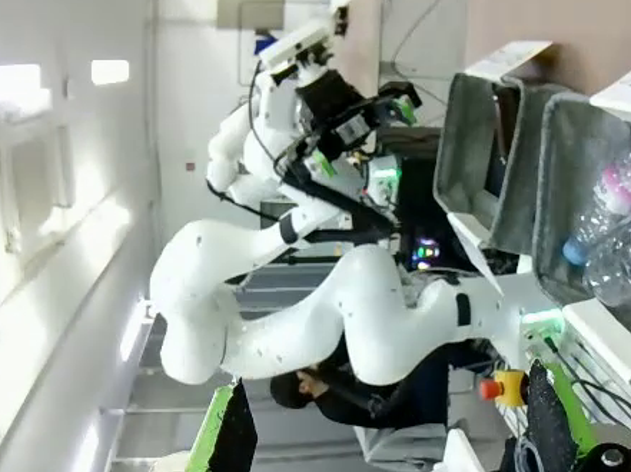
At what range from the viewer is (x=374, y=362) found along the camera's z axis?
0.844 metres

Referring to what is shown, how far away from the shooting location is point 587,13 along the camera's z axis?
460 millimetres

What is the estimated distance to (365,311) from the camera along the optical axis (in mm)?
848

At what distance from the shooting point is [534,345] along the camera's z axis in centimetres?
84.4

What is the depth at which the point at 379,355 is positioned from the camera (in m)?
0.839

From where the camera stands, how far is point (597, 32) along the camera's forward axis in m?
0.451

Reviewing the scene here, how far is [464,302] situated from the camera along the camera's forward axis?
0.856 metres
